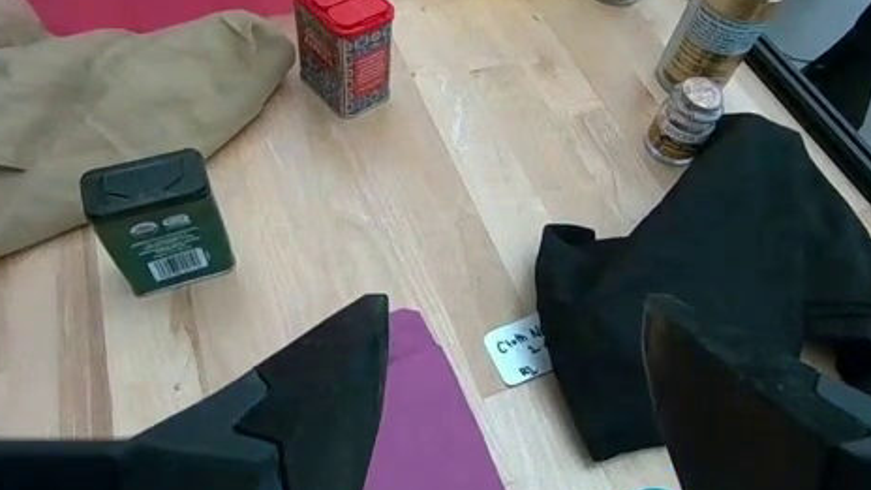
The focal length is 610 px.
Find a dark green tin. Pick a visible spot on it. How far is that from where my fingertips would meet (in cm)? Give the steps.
Where the fingertips would meet: pixel (517, 315), depth: about 10.9 cm
Dark green tin: pixel (151, 211), depth: about 29.7 cm
Forward = object depth - fingertip depth = 29.7 - 10.9 = 18.8 cm
Right of the fingertips: about -16.1 cm
Down from the fingertips: about -1.9 cm
Straight-line distance = sqrt(forward^2 + right^2 + down^2) = sqrt(18.8^2 + (-16.1)^2 + (-1.9)^2) = 24.8 cm
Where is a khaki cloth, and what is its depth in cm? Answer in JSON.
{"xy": [34, 107], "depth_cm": 39.0}
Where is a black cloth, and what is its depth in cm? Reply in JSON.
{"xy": [751, 245], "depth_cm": 38.2}
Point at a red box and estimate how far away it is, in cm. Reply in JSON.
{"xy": [344, 10], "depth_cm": 39.5}
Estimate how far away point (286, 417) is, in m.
0.062
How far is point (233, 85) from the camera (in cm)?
41.6
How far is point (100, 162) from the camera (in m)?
0.371
